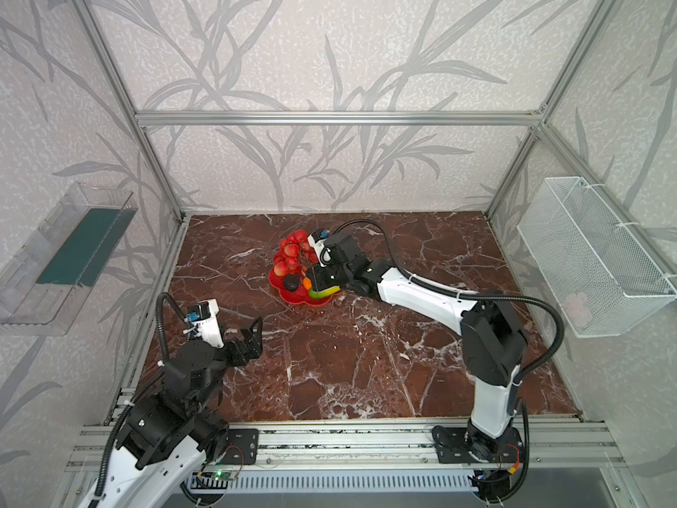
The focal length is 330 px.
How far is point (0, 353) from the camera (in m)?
0.59
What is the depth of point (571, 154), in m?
0.87
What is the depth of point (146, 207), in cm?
106.6
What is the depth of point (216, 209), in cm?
126.5
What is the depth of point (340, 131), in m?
1.03
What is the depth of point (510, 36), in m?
0.82
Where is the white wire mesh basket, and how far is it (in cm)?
(586, 276), 81.3 cm
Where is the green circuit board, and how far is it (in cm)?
(219, 474), 72.0 cm
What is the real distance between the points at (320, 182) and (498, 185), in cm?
64.6
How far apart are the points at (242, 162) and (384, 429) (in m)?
0.89
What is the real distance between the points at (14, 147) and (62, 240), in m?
0.21
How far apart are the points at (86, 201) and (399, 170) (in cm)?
92.7
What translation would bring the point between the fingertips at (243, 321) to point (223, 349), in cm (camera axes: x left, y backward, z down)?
1.3, 10.4, 2.7
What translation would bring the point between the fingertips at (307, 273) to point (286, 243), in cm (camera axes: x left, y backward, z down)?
6.5, -5.0, -8.2
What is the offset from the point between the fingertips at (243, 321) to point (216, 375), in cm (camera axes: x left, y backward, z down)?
1.5, 13.9, 6.2
